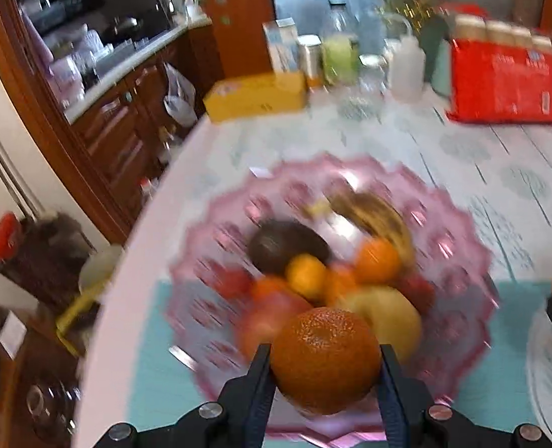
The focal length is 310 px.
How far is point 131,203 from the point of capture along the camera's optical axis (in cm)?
136.7

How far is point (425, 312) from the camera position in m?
0.221

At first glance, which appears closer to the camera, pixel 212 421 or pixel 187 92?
pixel 212 421

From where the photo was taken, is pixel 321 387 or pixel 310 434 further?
pixel 310 434

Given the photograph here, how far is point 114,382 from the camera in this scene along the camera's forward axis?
271mm

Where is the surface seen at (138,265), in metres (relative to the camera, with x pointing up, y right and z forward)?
(-0.047, -0.180, 0.372)

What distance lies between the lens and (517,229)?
0.301 m

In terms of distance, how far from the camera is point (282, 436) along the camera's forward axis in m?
0.157

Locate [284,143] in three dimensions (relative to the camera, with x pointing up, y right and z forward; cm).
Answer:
(12.9, 1.1, 48.3)

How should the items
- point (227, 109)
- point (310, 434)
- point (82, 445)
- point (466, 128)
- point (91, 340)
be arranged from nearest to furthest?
point (310, 434)
point (82, 445)
point (466, 128)
point (227, 109)
point (91, 340)

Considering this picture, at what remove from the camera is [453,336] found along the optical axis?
7.63 inches

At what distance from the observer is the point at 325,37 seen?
0.508m

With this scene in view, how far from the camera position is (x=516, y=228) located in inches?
11.88

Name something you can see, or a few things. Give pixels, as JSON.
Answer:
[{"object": "pink glass fruit bowl", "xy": [221, 216]}]

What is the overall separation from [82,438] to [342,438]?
29.2cm

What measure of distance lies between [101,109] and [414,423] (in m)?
1.472

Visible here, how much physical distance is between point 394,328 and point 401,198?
152 mm

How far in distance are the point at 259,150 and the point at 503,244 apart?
1.218ft
